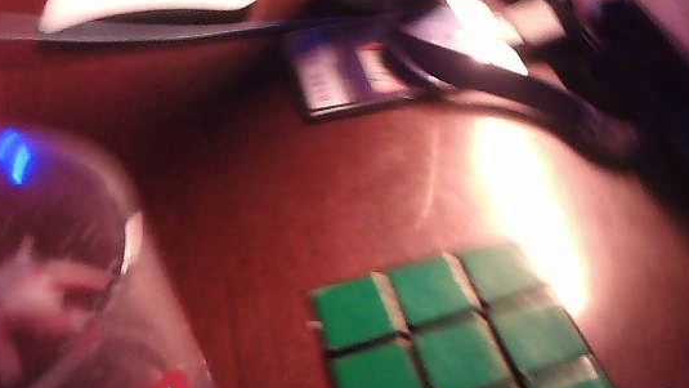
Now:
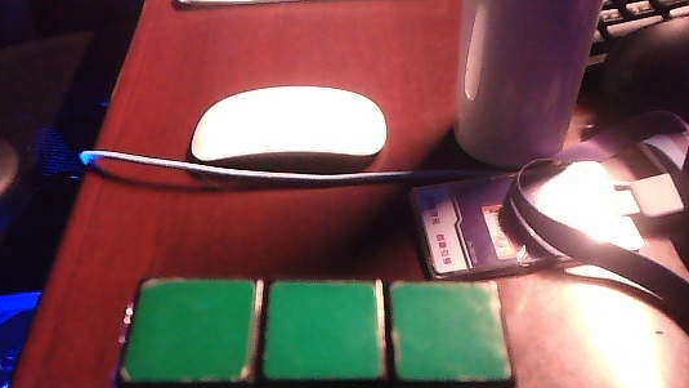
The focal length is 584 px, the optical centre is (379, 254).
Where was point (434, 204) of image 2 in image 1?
[310, 47]
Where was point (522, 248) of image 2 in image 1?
[400, 81]
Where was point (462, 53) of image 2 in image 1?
out of view
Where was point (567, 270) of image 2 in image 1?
[444, 98]
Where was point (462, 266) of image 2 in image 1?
[339, 101]
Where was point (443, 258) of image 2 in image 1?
[319, 96]
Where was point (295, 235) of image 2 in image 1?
[160, 90]
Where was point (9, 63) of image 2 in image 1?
out of view
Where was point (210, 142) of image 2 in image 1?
[66, 9]
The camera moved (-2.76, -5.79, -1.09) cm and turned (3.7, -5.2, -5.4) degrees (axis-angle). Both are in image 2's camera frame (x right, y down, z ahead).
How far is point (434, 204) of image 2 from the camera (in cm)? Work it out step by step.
Match in image 1: (310, 47)
Lens distortion: small
Corrected for the turn = (310, 47) rotated by (-3.7, 5.2, 5.4) degrees = (382, 87)
Parallax in y = 87 - 204 = -117 px
Pixels from centre = 87 - 254 = -167 px
Depth = (focal length * move down - pixels from centre * move ahead) / parallax = (584 * (-5.79) - (-167) * (-1.09)) / (-117) = (-3381.36 - 182.03) / (-117) = -3563.39 / (-117) = 30.5 cm
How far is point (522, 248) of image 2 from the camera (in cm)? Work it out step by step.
Match in image 1: (400, 81)
Lens distortion: small
Corrected for the turn = (400, 81) rotated by (-3.7, 5.2, 5.4) degrees = (467, 125)
Parallax in y = 125 - 248 = -123 px
Pixels from centre = 125 - 254 = -129 px
Depth = (focal length * move down - pixels from centre * move ahead) / parallax = (584 * (-5.79) - (-129) * (-1.09)) / (-123) = (-3381.36 - 140.61) / (-123) = -3521.97 / (-123) = 28.6 cm
